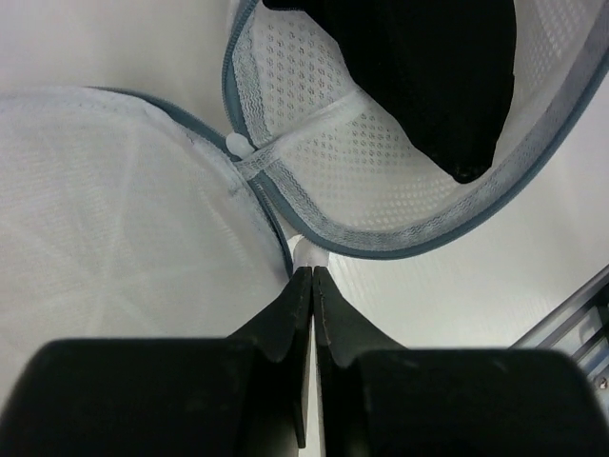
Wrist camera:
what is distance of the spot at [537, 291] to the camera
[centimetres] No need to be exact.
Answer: 28cm
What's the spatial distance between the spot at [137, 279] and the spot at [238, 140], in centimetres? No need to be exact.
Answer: 8cm
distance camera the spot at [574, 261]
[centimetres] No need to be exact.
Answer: 30cm
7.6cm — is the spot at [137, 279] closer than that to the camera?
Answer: Nope
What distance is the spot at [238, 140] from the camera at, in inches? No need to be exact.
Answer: 7in
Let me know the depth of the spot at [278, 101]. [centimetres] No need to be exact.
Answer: 18cm
